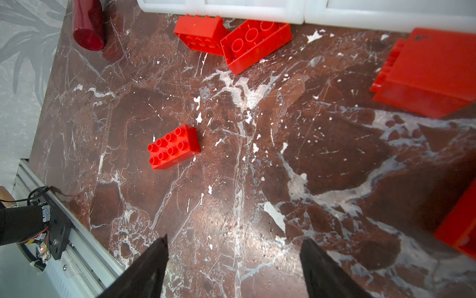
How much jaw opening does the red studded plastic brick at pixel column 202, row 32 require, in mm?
41 mm.
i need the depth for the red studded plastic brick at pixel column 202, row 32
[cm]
17.9 cm.
